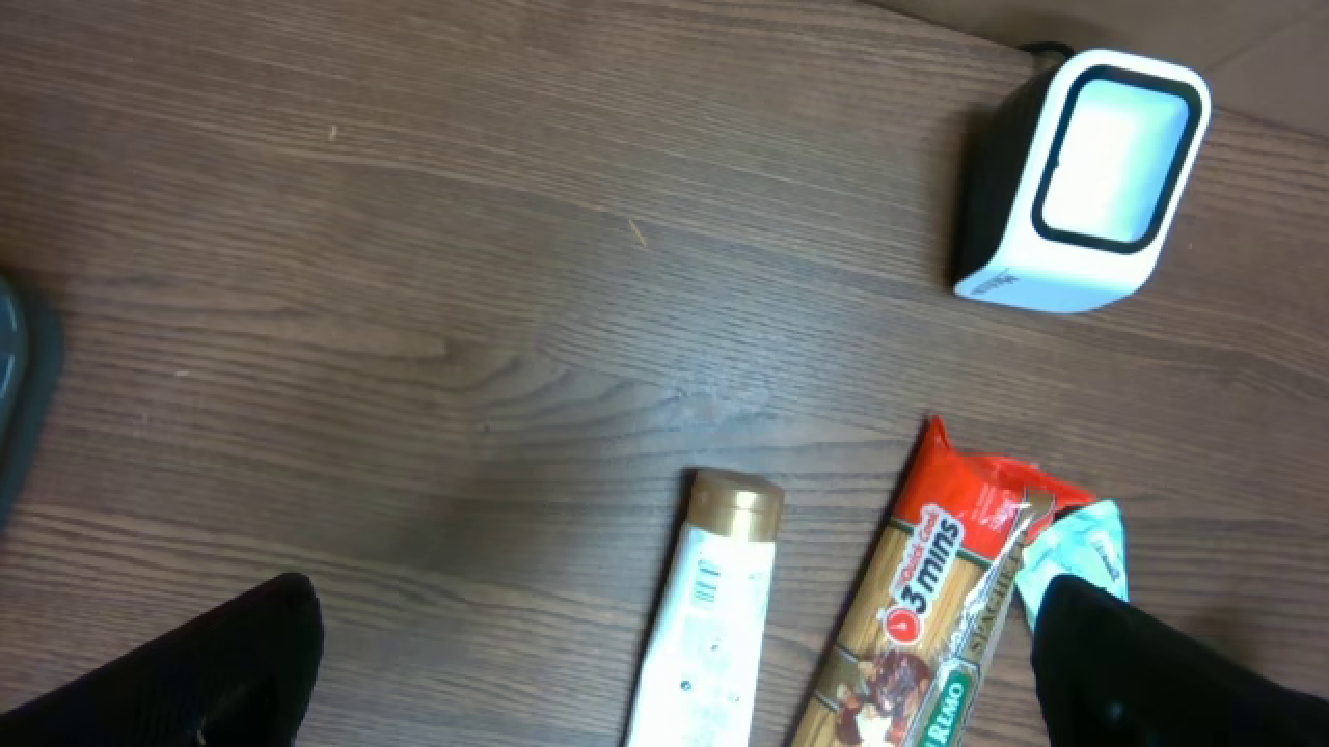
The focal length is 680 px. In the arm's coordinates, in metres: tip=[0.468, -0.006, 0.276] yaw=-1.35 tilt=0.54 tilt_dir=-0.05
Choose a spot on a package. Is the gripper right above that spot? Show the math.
Package: pixel (981, 501)
Spot straight below the gripper: (585, 468)
Gap right in the picture ≈ 0.210 m
Gap up in the picture ≈ -0.015 m
Picture right, in the arm's axes = (cos(yaw), sin(yaw)) = (cos(-1.35), sin(-1.35)) = (0.219, -0.976)
Picture up, in the arm's axes = (-sin(yaw), cos(yaw)) = (0.976, 0.219)
Move = gap right * picture right + gap up * picture up = 0.210 * (0.219, -0.976) + (-0.015) * (0.976, 0.219) = (0.031, -0.208) m
Goal = tip + move = (0.468, -0.006) + (0.031, -0.208) = (0.499, -0.214) m
Length of the move = sqrt(0.031^2 + (-0.208)^2) = 0.210 m
Lined up (within 0.02 m)? 0.210 >= 0.02, so no
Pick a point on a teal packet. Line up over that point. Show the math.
Teal packet: pixel (1076, 548)
Spot straight below the gripper: (585, 468)
Gap right in the picture ≈ 0.275 m
Gap up in the picture ≈ -0.044 m
Picture right, in the arm's axes = (cos(yaw), sin(yaw)) = (cos(-1.35), sin(-1.35)) = (0.219, -0.976)
Picture up, in the arm's axes = (-sin(yaw), cos(yaw)) = (0.976, 0.219)
Move = gap right * picture right + gap up * picture up = 0.275 * (0.219, -0.976) + (-0.044) * (0.976, 0.219) = (0.017, -0.278) m
Goal = tip + move = (0.468, -0.006) + (0.017, -0.278) = (0.485, -0.284) m
Length of the move = sqrt(0.017^2 + (-0.278)^2) = 0.279 m
Lined up before the move (within 0.02 m)? 0.279 >= 0.02, so no
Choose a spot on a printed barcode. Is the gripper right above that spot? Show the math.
Printed barcode: pixel (709, 571)
Spot straight below the gripper: (585, 468)
Gap right in the picture ≈ 0.062 m
Gap up in the picture ≈ -0.050 m
Picture right, in the arm's axes = (cos(yaw), sin(yaw)) = (cos(-1.35), sin(-1.35)) = (0.219, -0.976)
Picture up, in the arm's axes = (-sin(yaw), cos(yaw)) = (0.976, 0.219)
Move = gap right * picture right + gap up * picture up = 0.062 * (0.219, -0.976) + (-0.050) * (0.976, 0.219) = (-0.035, -0.071) m
Goal = tip + move = (0.468, -0.006) + (-0.035, -0.071) = (0.433, -0.077) m
Length of the move = sqrt((-0.035)^2 + (-0.071)^2) = 0.079 m
Lined up (within 0.02 m)? 0.079 >= 0.02, so no
